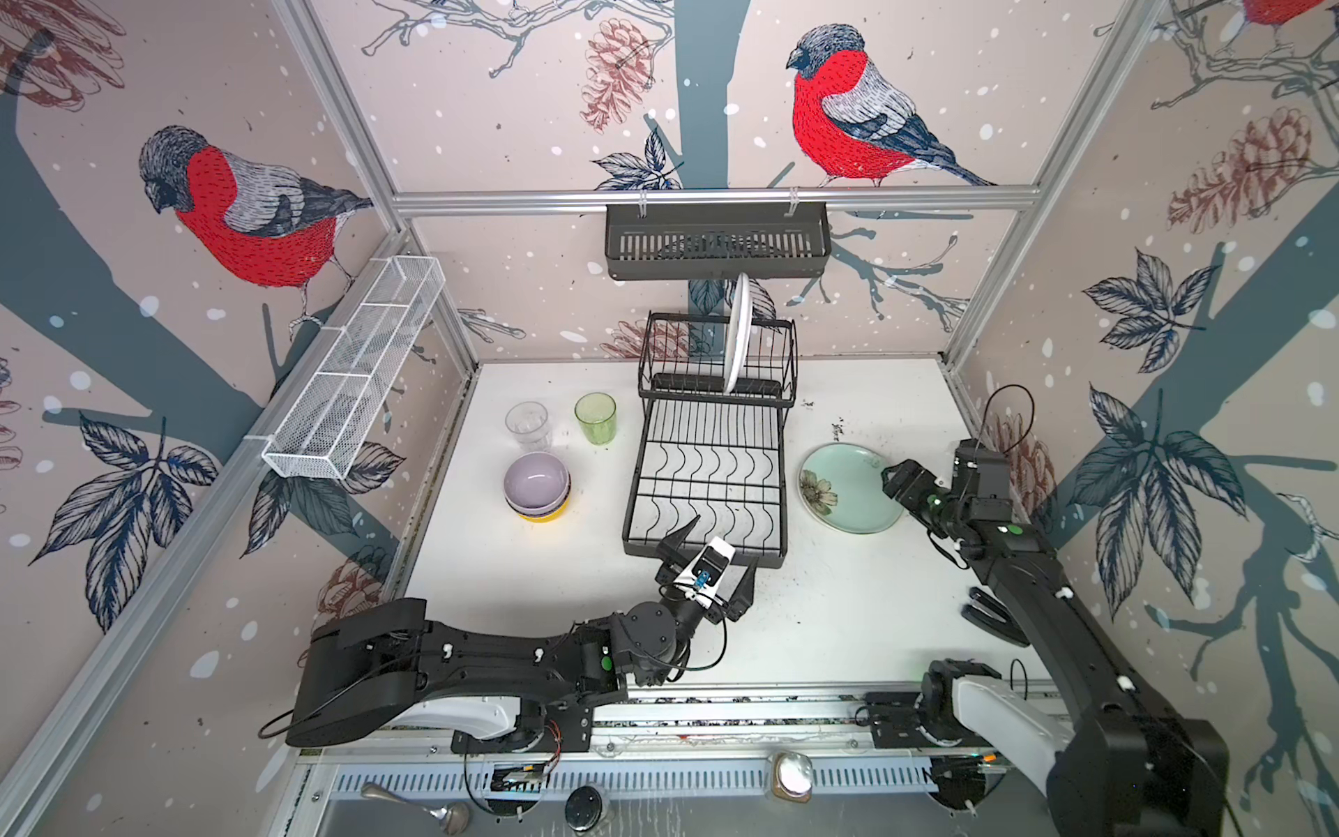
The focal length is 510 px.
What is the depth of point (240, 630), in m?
0.646
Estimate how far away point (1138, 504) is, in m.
0.746
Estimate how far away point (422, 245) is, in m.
1.022
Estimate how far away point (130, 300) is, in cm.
52.7
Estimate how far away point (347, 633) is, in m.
0.467
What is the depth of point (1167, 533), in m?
0.703
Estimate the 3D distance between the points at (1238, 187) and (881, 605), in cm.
73.7
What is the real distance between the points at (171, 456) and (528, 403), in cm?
53.8
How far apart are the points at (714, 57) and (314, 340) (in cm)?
75.6
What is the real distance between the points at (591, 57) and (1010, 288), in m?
0.925
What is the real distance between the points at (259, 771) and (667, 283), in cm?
102.3
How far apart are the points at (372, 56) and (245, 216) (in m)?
0.331
